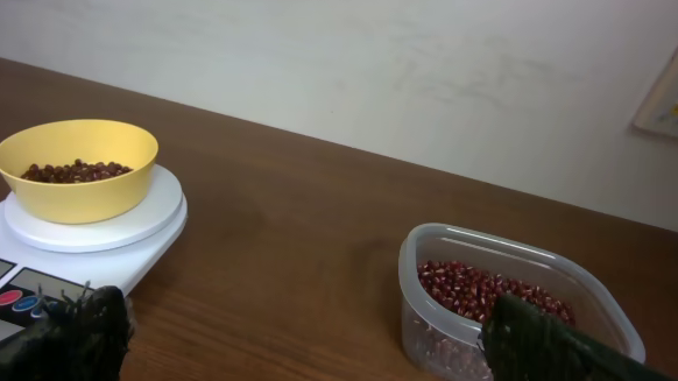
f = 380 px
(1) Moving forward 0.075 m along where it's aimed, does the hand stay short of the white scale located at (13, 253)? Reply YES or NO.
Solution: YES
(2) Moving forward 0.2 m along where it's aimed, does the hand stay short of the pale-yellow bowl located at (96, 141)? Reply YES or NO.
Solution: YES
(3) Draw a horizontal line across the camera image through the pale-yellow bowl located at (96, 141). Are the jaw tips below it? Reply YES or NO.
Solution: YES
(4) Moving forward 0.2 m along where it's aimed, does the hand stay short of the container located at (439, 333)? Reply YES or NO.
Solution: NO
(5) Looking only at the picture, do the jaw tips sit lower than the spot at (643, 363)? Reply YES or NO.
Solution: NO
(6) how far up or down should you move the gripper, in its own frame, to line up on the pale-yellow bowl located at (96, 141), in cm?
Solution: down: 5.5 cm
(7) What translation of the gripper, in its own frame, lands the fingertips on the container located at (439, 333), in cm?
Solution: right: 8.3 cm, down: 12.8 cm and forward: 10.8 cm
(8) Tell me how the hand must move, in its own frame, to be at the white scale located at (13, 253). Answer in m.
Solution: left: 0.228 m, down: 0.105 m and forward: 0.160 m
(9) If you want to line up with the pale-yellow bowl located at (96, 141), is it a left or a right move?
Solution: left
